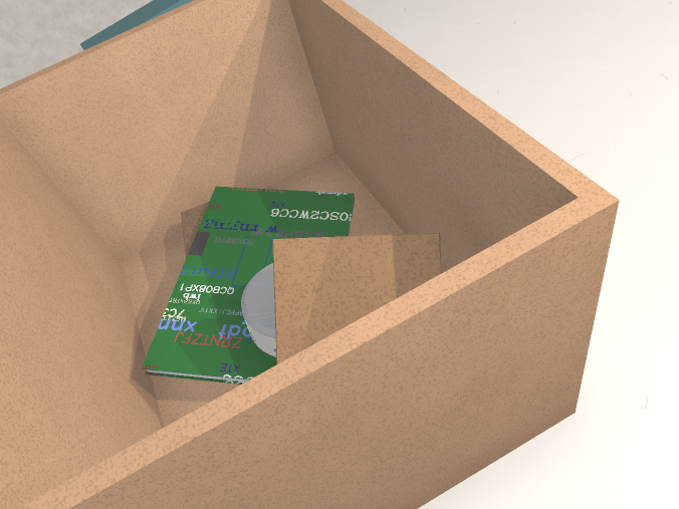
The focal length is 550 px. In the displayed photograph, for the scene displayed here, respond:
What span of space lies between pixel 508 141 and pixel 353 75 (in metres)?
0.208

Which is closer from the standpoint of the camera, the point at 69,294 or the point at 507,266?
the point at 507,266

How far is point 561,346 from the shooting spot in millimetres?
312

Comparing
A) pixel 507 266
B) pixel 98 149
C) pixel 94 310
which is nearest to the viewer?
pixel 507 266

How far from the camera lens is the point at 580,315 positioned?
0.295 metres

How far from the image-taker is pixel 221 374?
1.394 feet

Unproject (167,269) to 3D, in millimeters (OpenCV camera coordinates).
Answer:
(-187, 16, 591)

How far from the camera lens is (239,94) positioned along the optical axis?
1.814 ft

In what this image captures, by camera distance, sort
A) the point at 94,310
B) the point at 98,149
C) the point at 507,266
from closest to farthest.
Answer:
the point at 507,266
the point at 94,310
the point at 98,149

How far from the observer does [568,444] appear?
387 millimetres

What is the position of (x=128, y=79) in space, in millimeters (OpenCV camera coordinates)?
(-193, -159, 496)

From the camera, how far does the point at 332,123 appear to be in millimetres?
594

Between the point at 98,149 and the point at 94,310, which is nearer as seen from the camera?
the point at 94,310

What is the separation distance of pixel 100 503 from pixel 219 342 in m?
0.233

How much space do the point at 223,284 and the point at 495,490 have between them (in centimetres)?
27.1

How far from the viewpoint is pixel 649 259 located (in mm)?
465

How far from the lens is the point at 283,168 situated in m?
0.634

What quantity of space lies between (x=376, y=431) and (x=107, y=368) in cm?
23.8

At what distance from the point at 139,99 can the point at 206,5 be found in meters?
0.107

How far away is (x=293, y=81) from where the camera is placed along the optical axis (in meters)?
0.570

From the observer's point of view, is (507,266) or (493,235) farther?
(493,235)

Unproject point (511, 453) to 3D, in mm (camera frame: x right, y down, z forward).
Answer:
(123, 142, 392)

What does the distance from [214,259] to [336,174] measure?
19.3 cm
